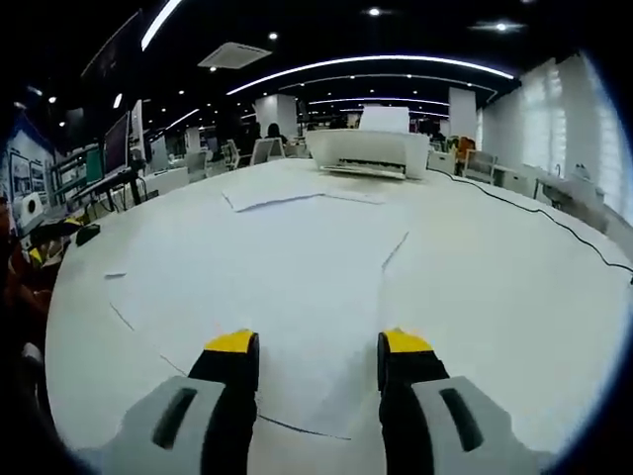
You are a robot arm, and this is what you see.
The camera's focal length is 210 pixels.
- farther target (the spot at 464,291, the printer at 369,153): the printer at 369,153
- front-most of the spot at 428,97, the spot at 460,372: the spot at 460,372
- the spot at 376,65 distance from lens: 333 cm
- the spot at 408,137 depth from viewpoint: 50 cm
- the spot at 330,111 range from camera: 531 cm
